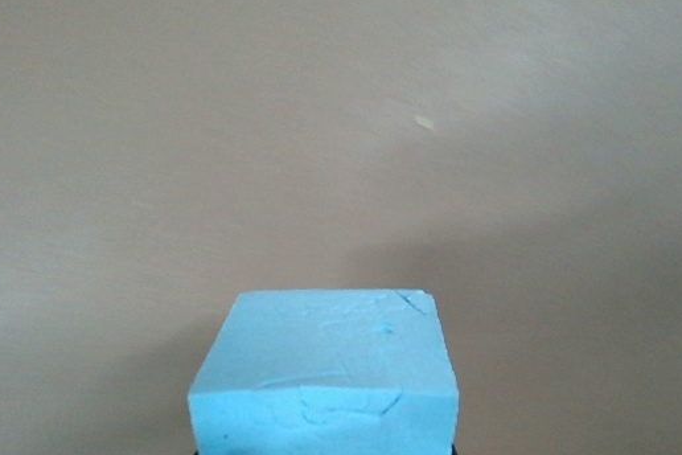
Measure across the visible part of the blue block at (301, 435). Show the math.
Real size ~ 6.0 cm
Opposite edges: (194, 435), (452, 435)
Size in the image = 452 - 194 = 258 px
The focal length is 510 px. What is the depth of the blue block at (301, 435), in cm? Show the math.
Depth = focal length * real size / size in the image = 510 * 6.0 / 258 = 11.9 cm
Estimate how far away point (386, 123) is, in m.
0.263
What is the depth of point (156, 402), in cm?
26.0
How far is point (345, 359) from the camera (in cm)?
12.9
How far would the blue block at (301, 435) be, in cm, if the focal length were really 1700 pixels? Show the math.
Depth = focal length * real size / size in the image = 1700 * 6.0 / 258 = 39.5 cm
